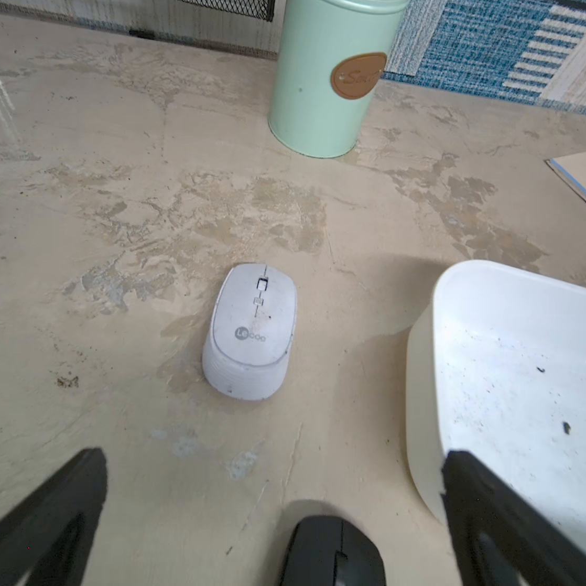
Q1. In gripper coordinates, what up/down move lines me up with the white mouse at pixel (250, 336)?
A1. Down by 2.0 inches

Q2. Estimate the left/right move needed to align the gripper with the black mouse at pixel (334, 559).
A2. Right by 1.1 inches

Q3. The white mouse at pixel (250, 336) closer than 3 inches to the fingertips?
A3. No

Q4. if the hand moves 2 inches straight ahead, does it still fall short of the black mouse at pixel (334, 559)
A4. No

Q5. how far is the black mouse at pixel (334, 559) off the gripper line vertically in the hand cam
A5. Down by 4.5 inches

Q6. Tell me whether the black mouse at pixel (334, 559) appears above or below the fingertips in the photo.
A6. Below

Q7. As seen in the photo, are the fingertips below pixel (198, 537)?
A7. No

